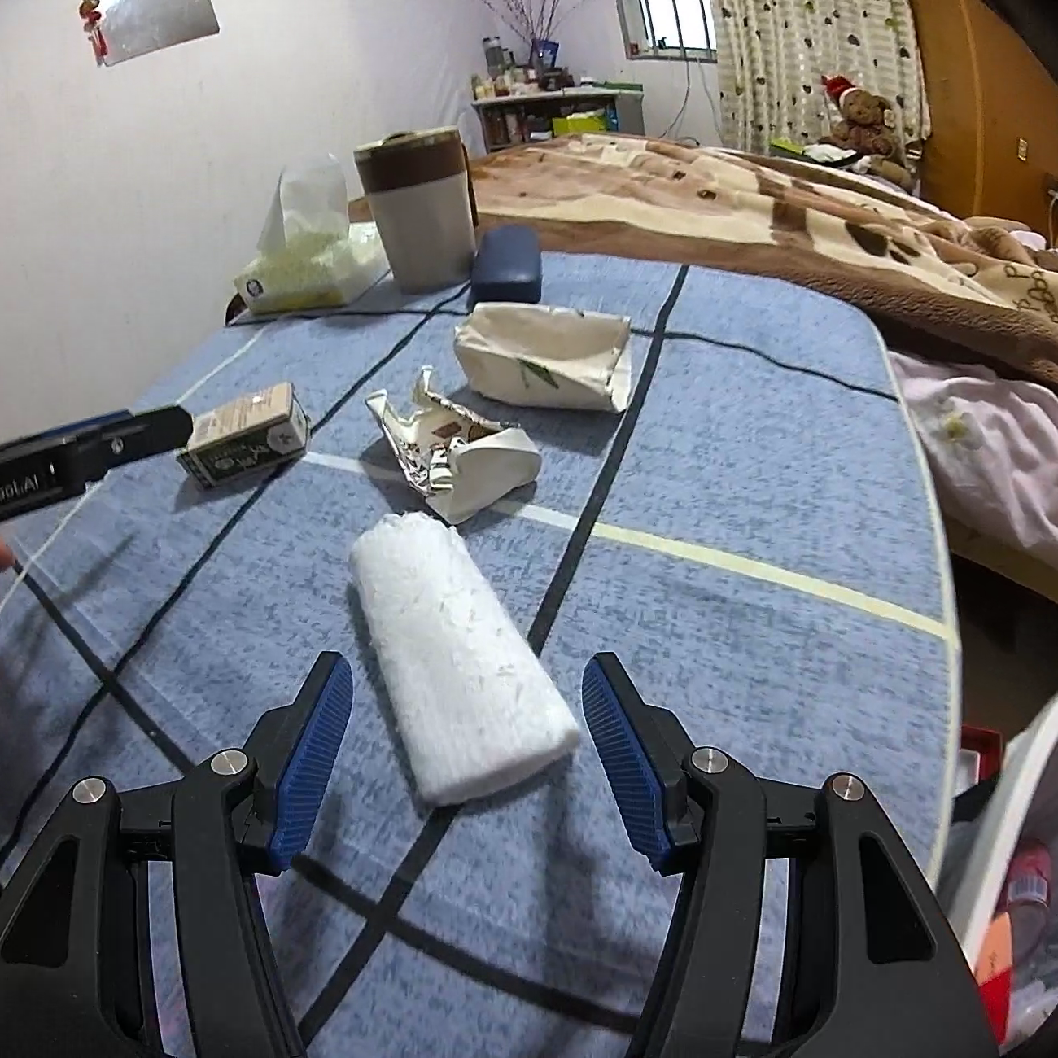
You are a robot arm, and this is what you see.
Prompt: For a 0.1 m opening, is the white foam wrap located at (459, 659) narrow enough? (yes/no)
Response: Yes

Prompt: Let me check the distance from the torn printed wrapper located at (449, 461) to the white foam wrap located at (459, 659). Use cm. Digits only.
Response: 8.6

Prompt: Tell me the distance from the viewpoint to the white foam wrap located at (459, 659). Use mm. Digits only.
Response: 145

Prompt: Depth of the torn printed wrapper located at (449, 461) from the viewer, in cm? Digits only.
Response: 19.9

